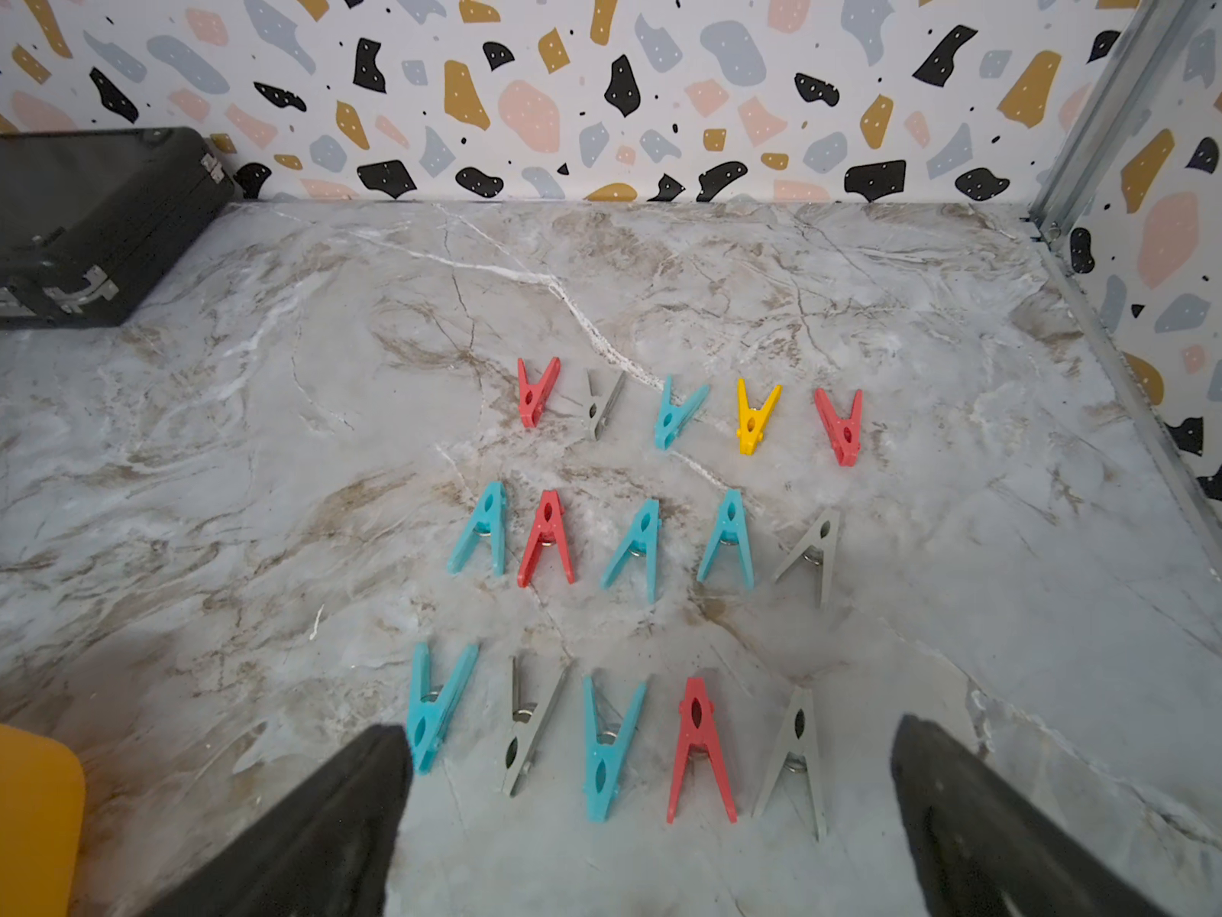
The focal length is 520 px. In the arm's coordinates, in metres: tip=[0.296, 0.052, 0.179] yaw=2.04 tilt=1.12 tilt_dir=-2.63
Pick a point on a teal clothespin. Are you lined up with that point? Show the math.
Teal clothespin: at (433, 704)
Going straight down, the gripper lands at: (683, 824)
Gap right in the picture ≈ -0.116 m
Gap up in the picture ≈ 0.042 m
Picture right, in the arm's axes = (cos(yaw), sin(yaw)) = (cos(2.04), sin(2.04)) = (-0.452, 0.892)
Picture up, in the arm's axes = (-sin(yaw), cos(yaw)) = (-0.892, -0.452)
Move = gap right × picture right + gap up × picture up = -0.116 × (-0.452, 0.892) + 0.042 × (-0.892, -0.452) = (0.015, -0.122) m
Target = tip + move = (0.296, 0.052) + (0.015, -0.122) = (0.311, -0.070) m
Length of the move = √(0.015² + (-0.122)²) = 0.123 m
Lined up (within 0.02 m)? 0.123 ≥ 0.02, so no
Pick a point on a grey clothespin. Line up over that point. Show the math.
Grey clothespin: at (820, 542)
Going straight down, the gripper lands at: (683, 824)
Gap right in the picture ≈ 0.078 m
Gap up in the picture ≈ 0.120 m
Picture right, in the arm's axes = (cos(yaw), sin(yaw)) = (cos(2.04), sin(2.04)) = (-0.452, 0.892)
Picture up, in the arm's axes = (-sin(yaw), cos(yaw)) = (-0.892, -0.452)
Move = gap right × picture right + gap up × picture up = 0.078 × (-0.452, 0.892) + 0.120 × (-0.892, -0.452) = (-0.142, 0.015) m
Target = tip + move = (0.296, 0.052) + (-0.142, 0.015) = (0.154, 0.067) m
Length of the move = √((-0.142)² + 0.015²) = 0.143 m
Lined up before moving (within 0.02 m)? 0.143 ≥ 0.02, so no
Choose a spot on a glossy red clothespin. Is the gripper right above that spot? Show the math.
Glossy red clothespin: at (545, 536)
Going straight down, the gripper lands at: (683, 824)
Gap right in the picture ≈ -0.076 m
Gap up in the picture ≈ 0.127 m
Picture right, in the arm's axes = (cos(yaw), sin(yaw)) = (cos(2.04), sin(2.04)) = (-0.452, 0.892)
Picture up, in the arm's axes = (-sin(yaw), cos(yaw)) = (-0.892, -0.452)
Move = gap right × picture right + gap up × picture up = -0.076 × (-0.452, 0.892) + 0.127 × (-0.892, -0.452) = (-0.079, -0.125) m
Target = tip + move = (0.296, 0.052) + (-0.079, -0.125) = (0.217, -0.073) m
Length of the move = √((-0.079)² + (-0.125)²) = 0.148 m
Lined up (within 0.02 m)? 0.148 ≥ 0.02, so no
